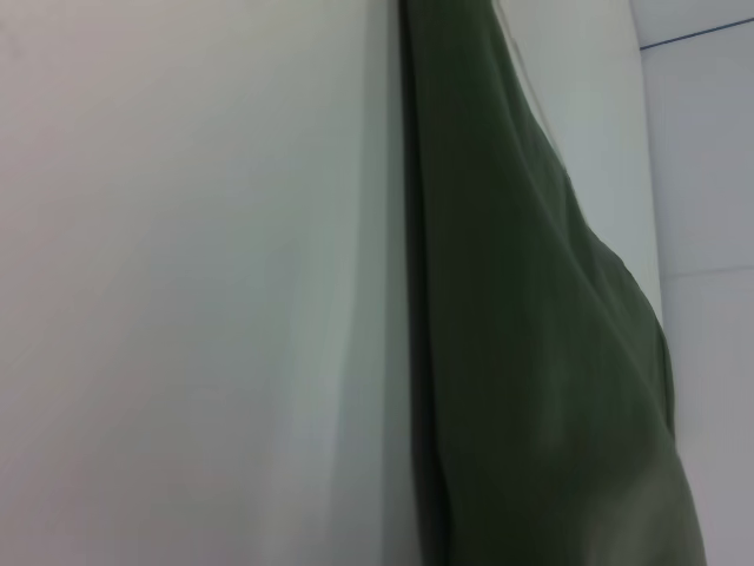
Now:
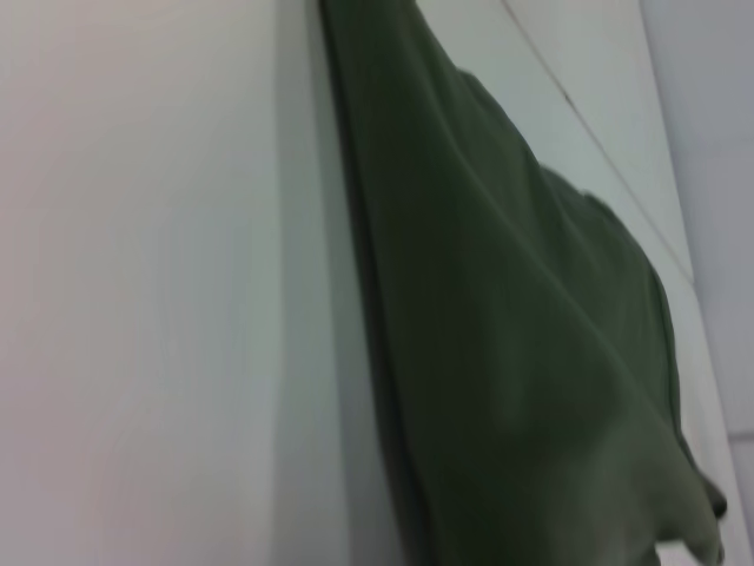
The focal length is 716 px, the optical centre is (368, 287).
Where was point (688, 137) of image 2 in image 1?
[680, 261]
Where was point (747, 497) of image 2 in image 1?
out of view
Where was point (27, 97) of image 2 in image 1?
out of view
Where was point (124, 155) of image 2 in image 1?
out of view
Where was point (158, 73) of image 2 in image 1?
out of view
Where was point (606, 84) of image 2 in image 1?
[606, 181]
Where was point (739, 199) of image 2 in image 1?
[727, 335]
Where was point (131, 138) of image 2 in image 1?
out of view
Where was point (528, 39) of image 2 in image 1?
[532, 97]
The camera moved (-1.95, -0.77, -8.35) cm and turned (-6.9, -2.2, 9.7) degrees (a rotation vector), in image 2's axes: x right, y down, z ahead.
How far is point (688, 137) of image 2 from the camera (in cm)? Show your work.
Same point in image 1: (680, 261)
Lens distortion: small
Without the rotation = (680, 261) rotated by (6.9, 2.2, -9.7) degrees = (702, 116)
Parallax in y = 116 - 137 = -21 px
Pixels from centre = 116 - 287 = -171 px
Depth = (focal length * move down - pixels from centre * move ahead) / parallax = (716 * (-0.77) - (-171) * (-8.35)) / (-21) = (-551.32 - 1427.85) / (-21) = -1979.17 / (-21) = 94.2 cm
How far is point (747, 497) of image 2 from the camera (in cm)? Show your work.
Same point in image 1: out of view, so can't triangulate
Estimated depth: about 80.0 cm
